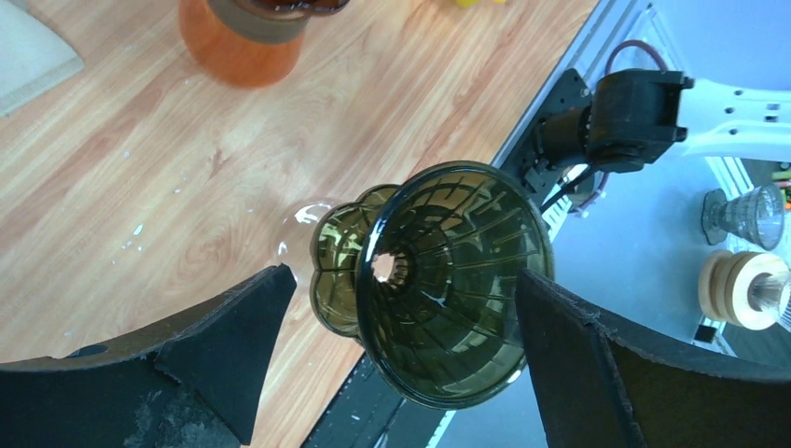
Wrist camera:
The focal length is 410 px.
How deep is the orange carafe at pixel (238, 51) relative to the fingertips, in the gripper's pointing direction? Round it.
18 cm
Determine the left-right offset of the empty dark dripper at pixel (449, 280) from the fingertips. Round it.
Right 3 cm
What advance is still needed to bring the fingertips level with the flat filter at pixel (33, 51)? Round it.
16 cm
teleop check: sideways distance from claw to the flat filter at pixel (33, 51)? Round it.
Left 23 cm
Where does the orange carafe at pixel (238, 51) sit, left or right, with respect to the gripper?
Left
